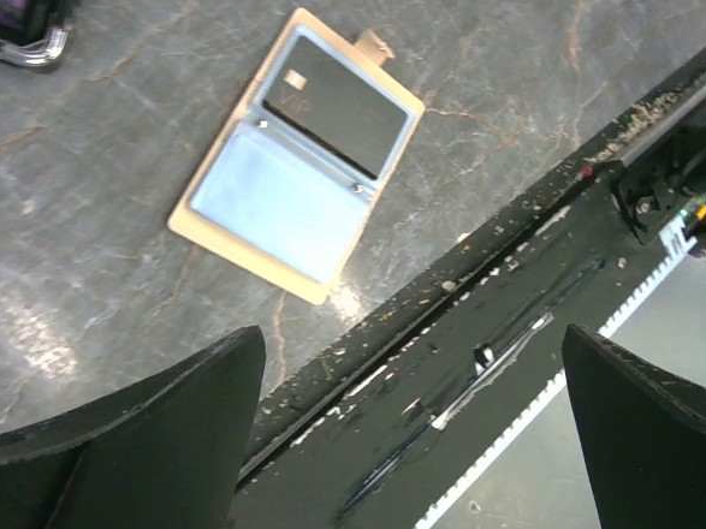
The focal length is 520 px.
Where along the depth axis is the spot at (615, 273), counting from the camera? 44.2cm.
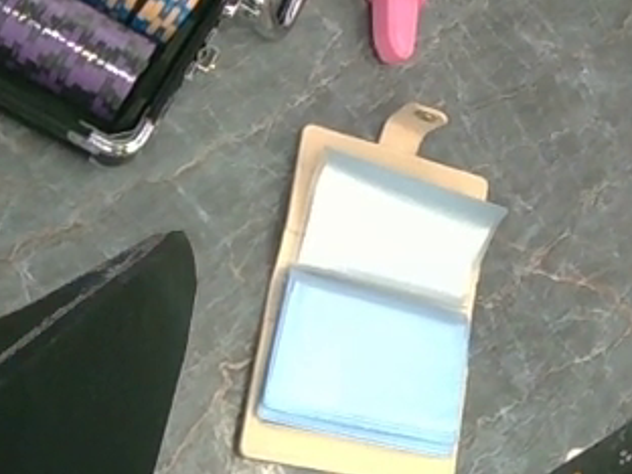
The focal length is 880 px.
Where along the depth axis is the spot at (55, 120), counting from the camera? 36.2cm.
